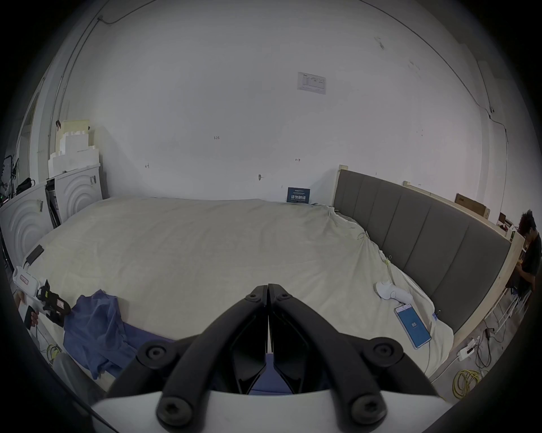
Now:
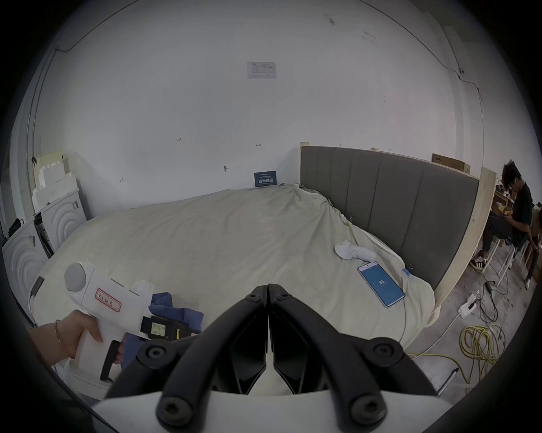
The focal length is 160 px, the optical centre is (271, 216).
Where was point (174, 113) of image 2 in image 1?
[216, 109]
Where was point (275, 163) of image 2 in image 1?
[311, 181]
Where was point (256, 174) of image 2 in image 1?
[289, 189]
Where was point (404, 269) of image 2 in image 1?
[433, 313]
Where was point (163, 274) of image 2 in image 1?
[188, 288]
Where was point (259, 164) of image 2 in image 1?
[294, 180]
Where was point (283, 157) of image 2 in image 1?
[319, 177]
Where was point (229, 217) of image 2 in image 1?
[264, 232]
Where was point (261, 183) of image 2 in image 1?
[293, 199]
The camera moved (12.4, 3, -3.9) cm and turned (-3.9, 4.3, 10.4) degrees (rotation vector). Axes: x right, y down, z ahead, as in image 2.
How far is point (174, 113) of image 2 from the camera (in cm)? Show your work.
In image 1: (216, 109)
Lens distortion: too large to triangulate
Depth: about 90.4 cm
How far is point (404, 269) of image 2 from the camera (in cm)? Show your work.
In image 1: (433, 313)
Lens distortion: too large to triangulate
Depth: about 33.3 cm
